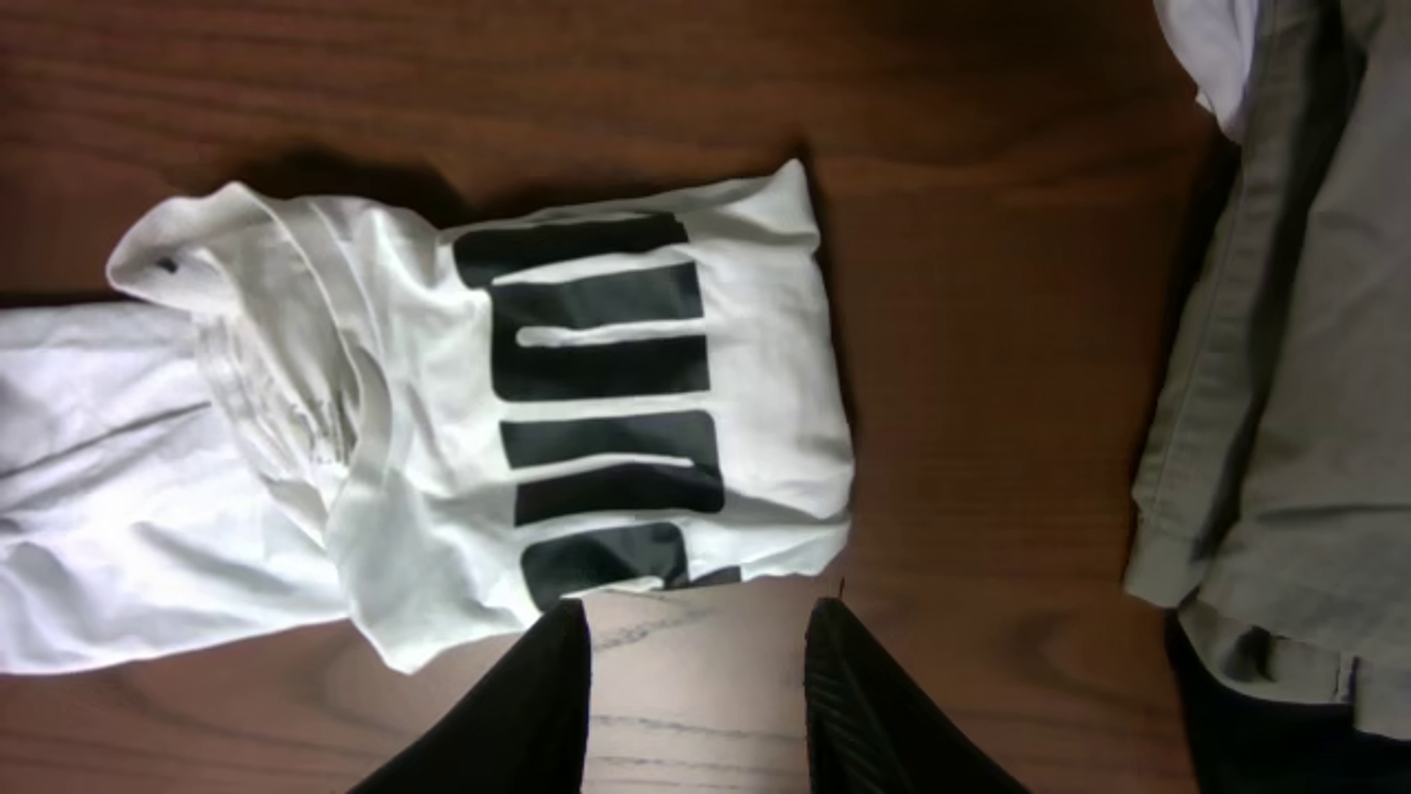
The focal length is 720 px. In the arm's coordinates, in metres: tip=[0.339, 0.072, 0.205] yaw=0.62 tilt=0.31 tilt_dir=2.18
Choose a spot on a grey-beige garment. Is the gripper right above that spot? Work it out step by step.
Grey-beige garment: pixel (1271, 492)
Going straight down, the gripper lands at: (699, 426)
Offset right in the image ≈ 0.213 m
Offset up in the image ≈ -0.022 m
Image right, in the arm's axes = (cos(yaw), sin(yaw)) = (cos(0.62), sin(0.62)) = (0.814, 0.581)
Image up, in the arm's axes = (-sin(yaw), cos(yaw)) = (-0.581, 0.814)
Move = offset right × image right + offset up × image up = 0.213 × (0.814, 0.581) + (-0.022) × (-0.581, 0.814) = (0.186, 0.106) m
New position = tip + move = (0.339, 0.072) + (0.186, 0.106) = (0.525, 0.178) m
Distance to move = √(0.186² + 0.106²) = 0.214 m
Lined up (within 0.02 m)? 0.214 ≥ 0.02, so no
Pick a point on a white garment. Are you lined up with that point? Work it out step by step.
White garment: pixel (428, 451)
Going straight down, the gripper lands at: (699, 426)
Offset right in the image ≈ -0.109 m
Offset up in the image ≈ -0.011 m
Image right, in the arm's axes = (cos(yaw), sin(yaw)) = (cos(0.62), sin(0.62)) = (0.814, 0.581)
Image up, in the arm's axes = (-sin(yaw), cos(yaw)) = (-0.581, 0.814)
Move = offset right × image right + offset up × image up = -0.109 × (0.814, 0.581) + (-0.011) × (-0.581, 0.814) = (-0.082, -0.072) m
New position = tip + move = (0.339, 0.072) + (-0.082, -0.072) = (0.257, 0.000) m
Distance to move = √((-0.082)² + (-0.072)²) = 0.109 m
Lined up (within 0.02 m)? 0.109 ≥ 0.02, so no
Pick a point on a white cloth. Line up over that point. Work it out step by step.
White cloth: pixel (1213, 58)
Going straight down, the gripper lands at: (699, 426)
Offset right in the image ≈ 0.199 m
Offset up in the image ≈ 0.143 m
Image right, in the arm's axes = (cos(yaw), sin(yaw)) = (cos(0.62), sin(0.62)) = (0.814, 0.581)
Image up, in the arm's axes = (-sin(yaw), cos(yaw)) = (-0.581, 0.814)
Move = offset right × image right + offset up × image up = 0.199 × (0.814, 0.581) + 0.143 × (-0.581, 0.814) = (0.079, 0.232) m
New position = tip + move = (0.339, 0.072) + (0.079, 0.232) = (0.418, 0.304) m
Distance to move = √(0.079² + 0.232²) = 0.245 m
Lined up before moving (within 0.02 m)? 0.245 ≥ 0.02, so no
